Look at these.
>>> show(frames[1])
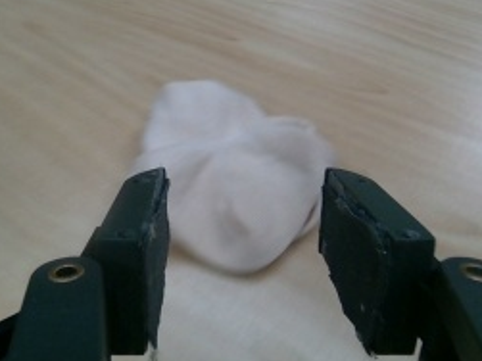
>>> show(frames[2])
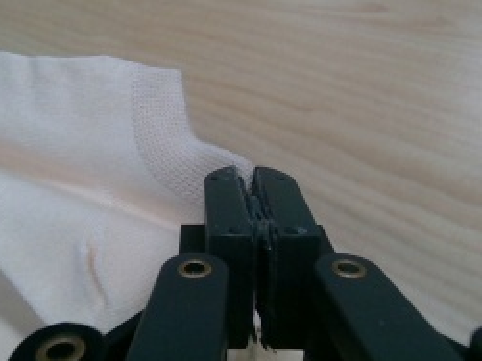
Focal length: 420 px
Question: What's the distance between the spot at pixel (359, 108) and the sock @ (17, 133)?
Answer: It's about 157 mm.

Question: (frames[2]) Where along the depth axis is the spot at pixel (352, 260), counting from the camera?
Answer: That's 76 mm.

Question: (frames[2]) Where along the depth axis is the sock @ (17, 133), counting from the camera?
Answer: It's about 119 mm away.

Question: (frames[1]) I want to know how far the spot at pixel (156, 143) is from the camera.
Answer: About 190 mm from the camera.

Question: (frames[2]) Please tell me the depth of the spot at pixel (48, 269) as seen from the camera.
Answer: Close to 112 mm.

